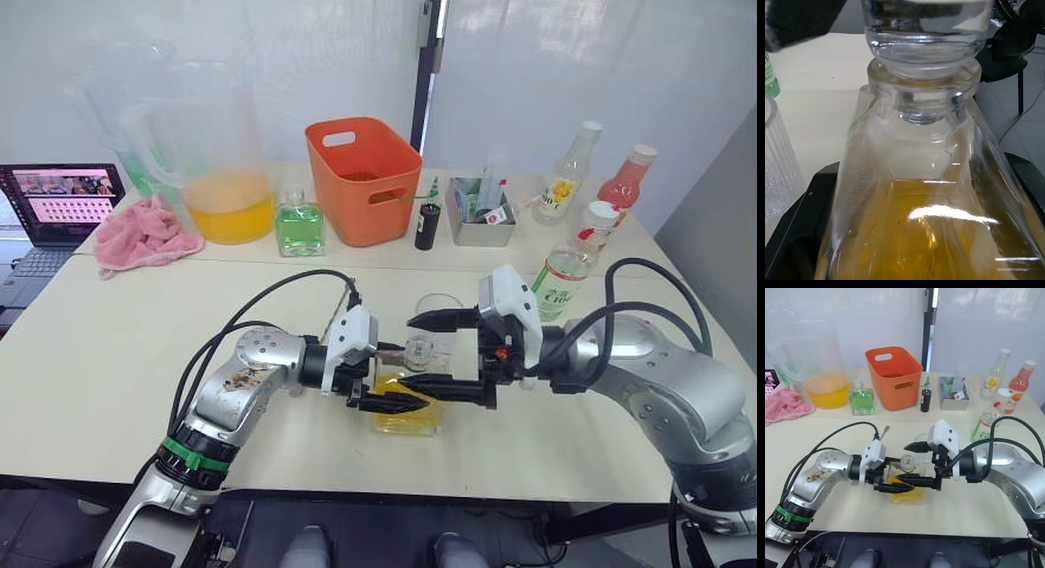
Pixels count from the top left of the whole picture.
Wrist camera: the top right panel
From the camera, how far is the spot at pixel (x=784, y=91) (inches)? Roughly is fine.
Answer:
13 in
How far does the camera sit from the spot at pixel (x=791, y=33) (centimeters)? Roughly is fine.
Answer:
6 cm
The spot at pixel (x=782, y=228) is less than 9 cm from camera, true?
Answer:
yep
